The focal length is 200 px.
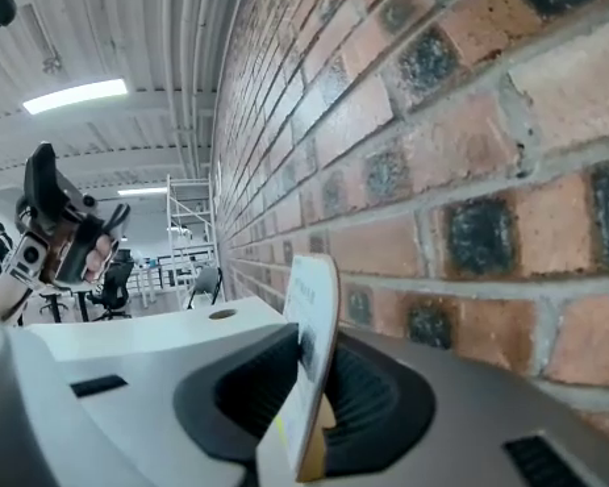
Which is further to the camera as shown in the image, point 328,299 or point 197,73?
point 197,73

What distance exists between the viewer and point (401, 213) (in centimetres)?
13.9

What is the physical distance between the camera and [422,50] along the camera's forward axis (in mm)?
86

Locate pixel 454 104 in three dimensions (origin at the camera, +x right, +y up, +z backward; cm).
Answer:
(9.1, 8.2, -8.4)

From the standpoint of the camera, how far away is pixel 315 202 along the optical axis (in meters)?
0.25

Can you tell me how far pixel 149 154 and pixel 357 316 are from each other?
4.49 m

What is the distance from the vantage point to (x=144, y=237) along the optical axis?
4056 millimetres

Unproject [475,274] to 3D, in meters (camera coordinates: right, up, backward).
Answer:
(0.101, -0.021, -0.096)

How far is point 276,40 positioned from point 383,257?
0.46 meters

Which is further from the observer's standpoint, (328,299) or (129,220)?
(129,220)

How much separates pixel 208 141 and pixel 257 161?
3.56 meters

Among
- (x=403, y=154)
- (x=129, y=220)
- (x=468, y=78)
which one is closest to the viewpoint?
(x=468, y=78)

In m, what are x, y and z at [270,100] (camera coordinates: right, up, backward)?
(-0.074, 0.293, -0.346)

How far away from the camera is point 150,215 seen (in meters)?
4.06

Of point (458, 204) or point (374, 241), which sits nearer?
point (458, 204)

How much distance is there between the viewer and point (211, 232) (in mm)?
2990

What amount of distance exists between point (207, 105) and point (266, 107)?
2.58m

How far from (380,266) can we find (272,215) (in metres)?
0.29

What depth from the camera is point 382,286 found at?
0.553ft

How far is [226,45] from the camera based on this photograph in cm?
107.1

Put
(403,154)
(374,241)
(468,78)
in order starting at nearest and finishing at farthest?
(468,78), (403,154), (374,241)

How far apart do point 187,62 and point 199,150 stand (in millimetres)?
2308

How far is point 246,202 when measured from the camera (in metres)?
0.63
